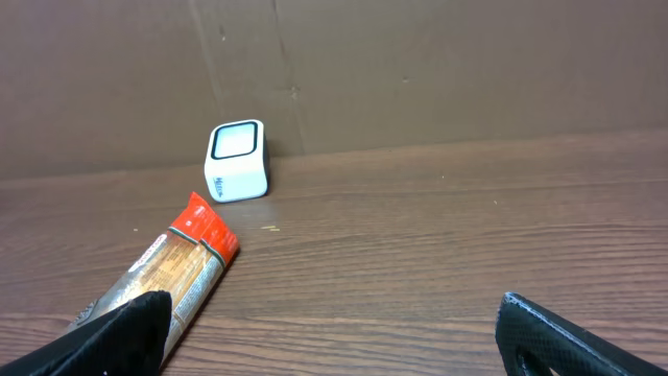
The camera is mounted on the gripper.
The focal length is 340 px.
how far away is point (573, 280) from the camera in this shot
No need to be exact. 301 millimetres
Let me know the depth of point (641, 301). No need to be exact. 274 millimetres
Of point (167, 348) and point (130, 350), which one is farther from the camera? Point (167, 348)
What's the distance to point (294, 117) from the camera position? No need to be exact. 620 millimetres
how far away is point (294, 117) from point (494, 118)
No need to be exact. 345 millimetres
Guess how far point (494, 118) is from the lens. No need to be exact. 569 millimetres
